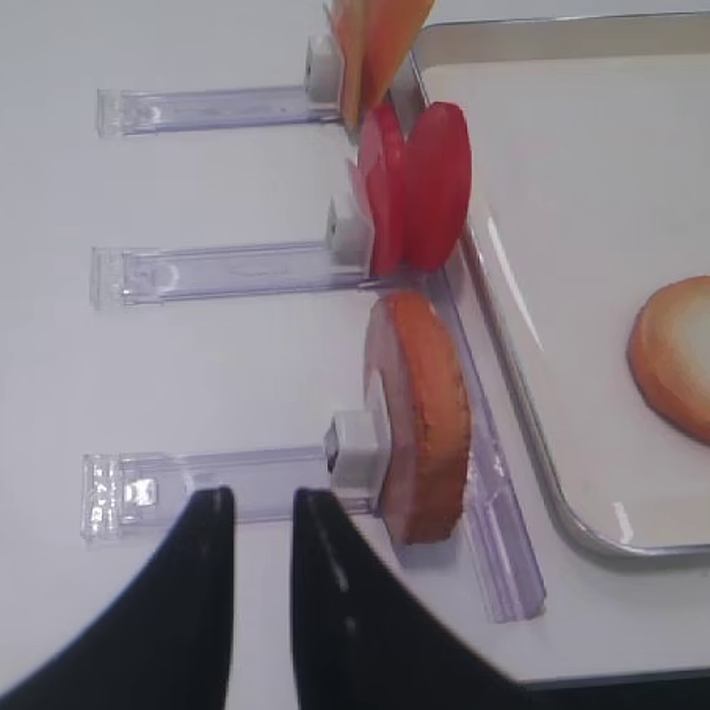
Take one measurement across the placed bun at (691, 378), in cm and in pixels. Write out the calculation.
True size ≈ 7.4 cm
Edges: (691, 278), (691, 438)
Apparent size = 438 − 278 = 160 px
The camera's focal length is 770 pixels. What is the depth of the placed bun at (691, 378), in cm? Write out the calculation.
Distance from the camera = focal length × true size / apparent size = 770 × 7.4 / 160 = 35.6 cm
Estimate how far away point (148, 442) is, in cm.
34.9
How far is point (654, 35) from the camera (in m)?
0.466
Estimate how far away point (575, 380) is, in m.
0.367
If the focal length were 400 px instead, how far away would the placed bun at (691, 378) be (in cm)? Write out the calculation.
Distance from the camera = focal length × true size / apparent size = 400 × 7.4 / 160 = 18.5 cm
